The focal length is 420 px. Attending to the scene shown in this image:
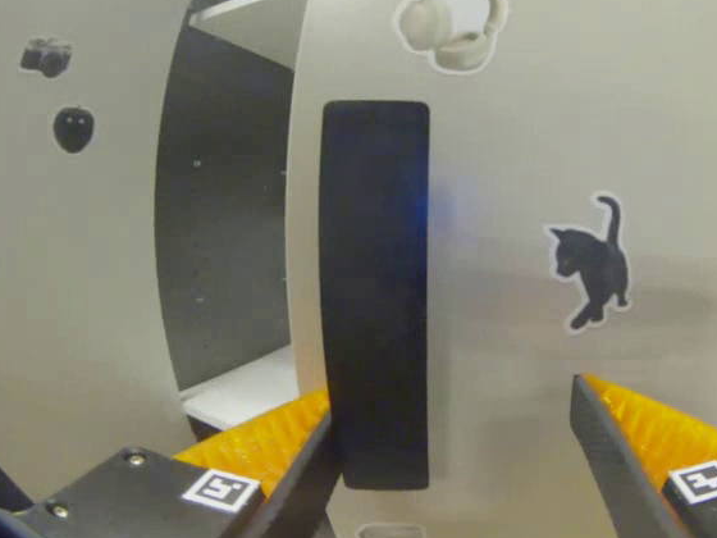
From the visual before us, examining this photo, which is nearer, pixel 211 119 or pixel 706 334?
pixel 706 334

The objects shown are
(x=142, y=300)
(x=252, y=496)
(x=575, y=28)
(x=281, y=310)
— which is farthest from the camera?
(x=281, y=310)

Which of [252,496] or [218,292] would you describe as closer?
[252,496]

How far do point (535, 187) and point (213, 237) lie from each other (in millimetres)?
368

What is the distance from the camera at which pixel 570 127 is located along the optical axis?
0.14 meters

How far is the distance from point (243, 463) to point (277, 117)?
0.50 meters

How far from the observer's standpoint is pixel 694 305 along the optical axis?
0.444ft

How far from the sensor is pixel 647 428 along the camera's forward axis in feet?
0.31

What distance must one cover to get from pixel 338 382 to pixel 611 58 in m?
0.18

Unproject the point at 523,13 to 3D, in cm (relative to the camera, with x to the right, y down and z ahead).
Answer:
(6.5, -12.5, 13.3)

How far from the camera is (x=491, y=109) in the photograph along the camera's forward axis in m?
0.15

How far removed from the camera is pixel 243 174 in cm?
46.8

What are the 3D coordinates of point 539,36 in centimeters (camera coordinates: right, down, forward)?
(7.2, -11.1, 13.4)

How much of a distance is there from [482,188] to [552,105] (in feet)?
0.16

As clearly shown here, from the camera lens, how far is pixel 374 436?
0.14 meters

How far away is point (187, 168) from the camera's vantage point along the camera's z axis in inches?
15.15

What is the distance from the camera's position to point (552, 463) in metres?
0.17

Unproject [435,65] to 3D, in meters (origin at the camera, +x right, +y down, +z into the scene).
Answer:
(0.029, -0.095, 0.148)

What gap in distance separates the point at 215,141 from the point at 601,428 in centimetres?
44.5

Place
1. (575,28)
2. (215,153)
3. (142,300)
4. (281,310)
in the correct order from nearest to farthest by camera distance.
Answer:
(575,28)
(142,300)
(215,153)
(281,310)

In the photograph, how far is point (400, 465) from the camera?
13.7 centimetres

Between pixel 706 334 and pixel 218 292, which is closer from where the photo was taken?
pixel 706 334

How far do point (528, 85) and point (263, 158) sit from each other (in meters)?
0.41
